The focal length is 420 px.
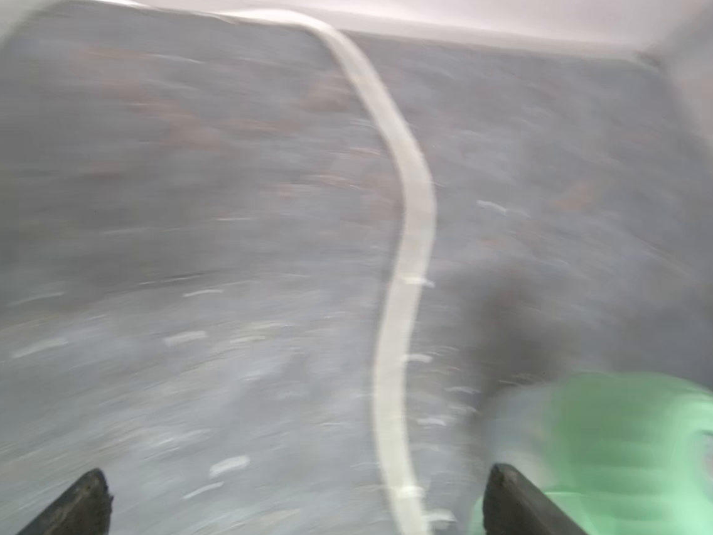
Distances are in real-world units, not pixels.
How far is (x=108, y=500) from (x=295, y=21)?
34.4 centimetres

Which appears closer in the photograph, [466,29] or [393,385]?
[393,385]

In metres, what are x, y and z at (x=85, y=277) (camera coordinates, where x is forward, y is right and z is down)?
(0.214, -0.150, 0.005)

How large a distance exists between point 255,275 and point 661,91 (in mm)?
568

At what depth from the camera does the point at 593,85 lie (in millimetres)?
504

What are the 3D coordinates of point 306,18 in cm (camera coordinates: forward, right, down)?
(34.0, -4.3, -19.2)

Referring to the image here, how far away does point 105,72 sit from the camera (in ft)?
0.83

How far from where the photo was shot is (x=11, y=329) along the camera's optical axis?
192 mm

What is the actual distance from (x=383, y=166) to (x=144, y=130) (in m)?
0.17

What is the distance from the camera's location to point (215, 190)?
0.26 m

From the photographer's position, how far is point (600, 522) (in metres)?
0.21

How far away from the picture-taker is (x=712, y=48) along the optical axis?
0.60 meters

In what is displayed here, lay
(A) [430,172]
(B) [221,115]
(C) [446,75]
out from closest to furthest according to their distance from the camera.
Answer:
1. (B) [221,115]
2. (A) [430,172]
3. (C) [446,75]

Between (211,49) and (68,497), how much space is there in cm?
29.4

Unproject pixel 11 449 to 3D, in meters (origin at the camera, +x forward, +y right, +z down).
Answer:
(0.179, -0.163, 0.081)

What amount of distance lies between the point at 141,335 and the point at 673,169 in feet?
1.86

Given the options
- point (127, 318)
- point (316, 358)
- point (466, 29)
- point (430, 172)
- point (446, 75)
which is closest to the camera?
point (127, 318)

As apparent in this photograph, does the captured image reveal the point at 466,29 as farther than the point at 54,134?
Yes

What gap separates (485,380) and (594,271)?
16.3cm

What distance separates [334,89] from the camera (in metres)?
0.33

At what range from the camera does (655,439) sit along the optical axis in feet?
0.67

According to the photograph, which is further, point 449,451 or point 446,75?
point 446,75

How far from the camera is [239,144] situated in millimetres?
281
